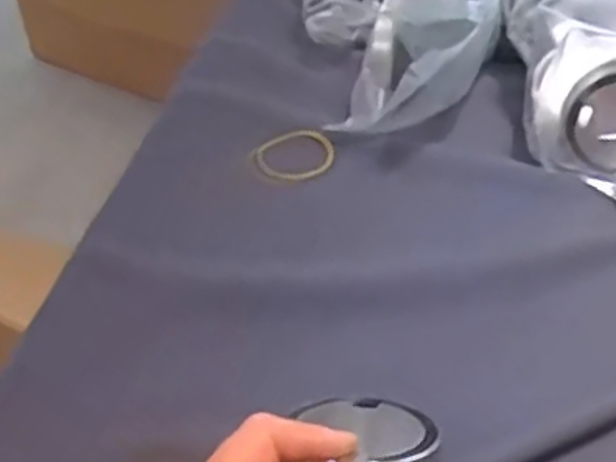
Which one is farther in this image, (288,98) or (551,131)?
(288,98)

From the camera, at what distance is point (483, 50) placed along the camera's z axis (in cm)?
56.4

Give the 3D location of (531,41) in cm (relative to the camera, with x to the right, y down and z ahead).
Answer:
(14.9, -12.7, 58.2)

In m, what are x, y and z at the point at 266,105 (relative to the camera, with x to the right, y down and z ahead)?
(-0.029, -0.089, 0.618)

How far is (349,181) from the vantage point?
0.556 meters

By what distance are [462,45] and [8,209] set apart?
934mm

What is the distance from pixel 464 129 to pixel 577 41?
0.094m

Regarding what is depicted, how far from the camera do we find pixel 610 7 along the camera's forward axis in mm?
554

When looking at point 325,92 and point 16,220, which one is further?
point 16,220

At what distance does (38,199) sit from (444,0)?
0.929 metres

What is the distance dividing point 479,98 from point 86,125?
96.0cm

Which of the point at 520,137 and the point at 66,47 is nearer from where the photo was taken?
the point at 520,137

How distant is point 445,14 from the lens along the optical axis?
1.793 feet

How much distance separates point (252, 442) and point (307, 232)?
20.5 cm

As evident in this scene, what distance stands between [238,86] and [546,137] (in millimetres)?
216

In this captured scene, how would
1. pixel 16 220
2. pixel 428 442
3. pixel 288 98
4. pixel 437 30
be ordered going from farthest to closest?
pixel 16 220 → pixel 288 98 → pixel 437 30 → pixel 428 442

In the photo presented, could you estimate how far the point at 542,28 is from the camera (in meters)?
0.574

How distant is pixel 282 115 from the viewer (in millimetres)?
619

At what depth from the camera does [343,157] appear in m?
0.568

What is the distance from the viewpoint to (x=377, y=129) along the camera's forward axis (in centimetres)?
57.4

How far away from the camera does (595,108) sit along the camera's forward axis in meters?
0.518

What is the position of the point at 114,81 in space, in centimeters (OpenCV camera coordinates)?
(-37.3, -28.8, 170.5)

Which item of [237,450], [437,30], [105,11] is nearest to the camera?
[237,450]
